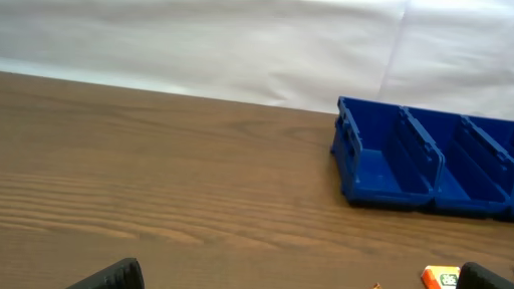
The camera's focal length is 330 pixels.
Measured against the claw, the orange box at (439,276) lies right.
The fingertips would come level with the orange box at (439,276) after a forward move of 165 millimetres.
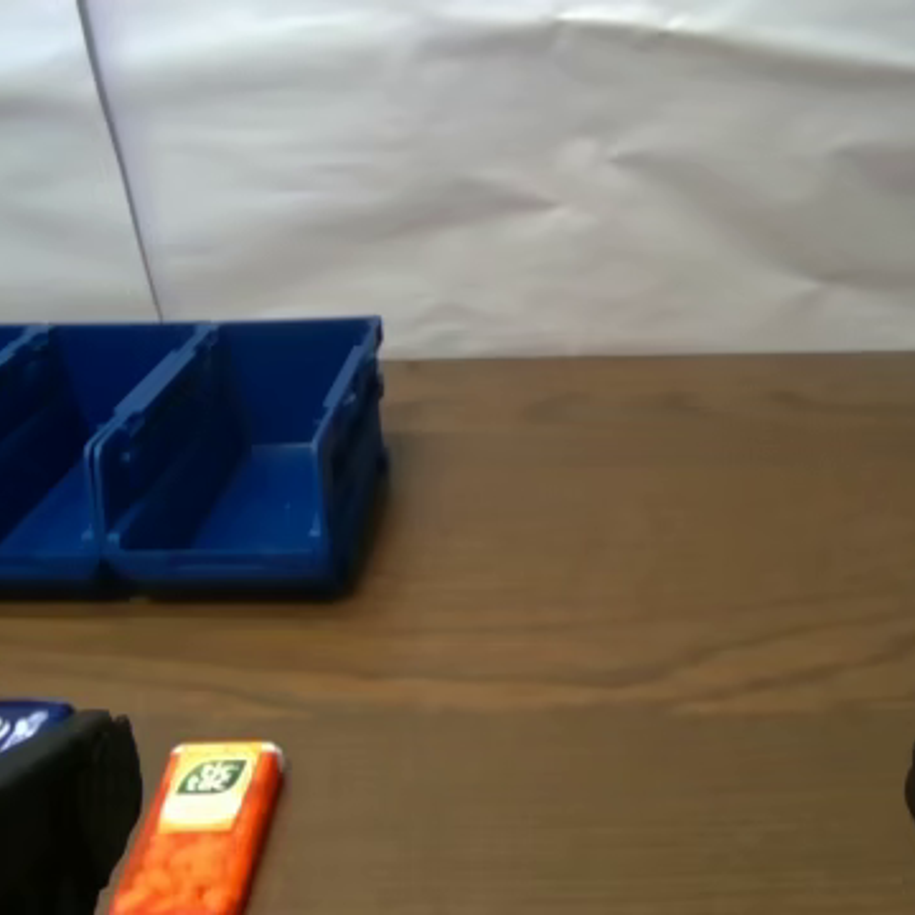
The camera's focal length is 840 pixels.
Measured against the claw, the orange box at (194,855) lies left.
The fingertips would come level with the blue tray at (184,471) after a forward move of 286 millimetres.
